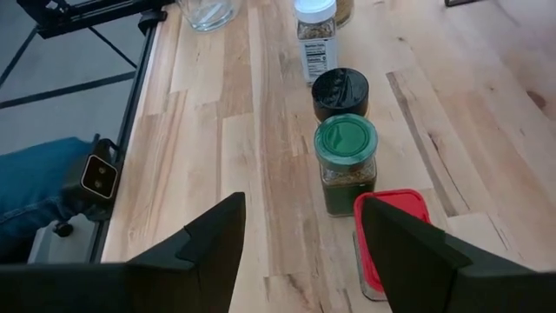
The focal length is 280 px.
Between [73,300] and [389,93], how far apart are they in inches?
14.42

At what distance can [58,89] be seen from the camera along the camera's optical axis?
6.310ft

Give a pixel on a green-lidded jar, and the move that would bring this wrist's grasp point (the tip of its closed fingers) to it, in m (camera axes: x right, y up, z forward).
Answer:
[346, 161], offset (0.035, 0.017, 0.083)

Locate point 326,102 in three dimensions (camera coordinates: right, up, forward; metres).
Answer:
(0.036, 0.044, 0.219)

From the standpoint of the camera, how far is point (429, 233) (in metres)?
0.074

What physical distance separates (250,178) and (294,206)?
63mm

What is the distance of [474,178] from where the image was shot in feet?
0.898

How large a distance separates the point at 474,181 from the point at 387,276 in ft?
0.801

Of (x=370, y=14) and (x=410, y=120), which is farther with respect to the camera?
(x=370, y=14)

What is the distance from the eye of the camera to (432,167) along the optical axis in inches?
11.35

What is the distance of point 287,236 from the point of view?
0.930ft

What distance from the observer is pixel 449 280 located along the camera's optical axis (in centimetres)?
6.0

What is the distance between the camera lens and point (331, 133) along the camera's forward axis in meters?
0.206

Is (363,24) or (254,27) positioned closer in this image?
(363,24)

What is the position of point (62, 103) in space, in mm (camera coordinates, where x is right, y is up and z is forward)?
(-1430, 369, 1834)

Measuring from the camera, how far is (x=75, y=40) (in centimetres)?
223.4

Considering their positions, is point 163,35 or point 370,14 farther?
point 163,35

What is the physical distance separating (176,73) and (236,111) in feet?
0.493
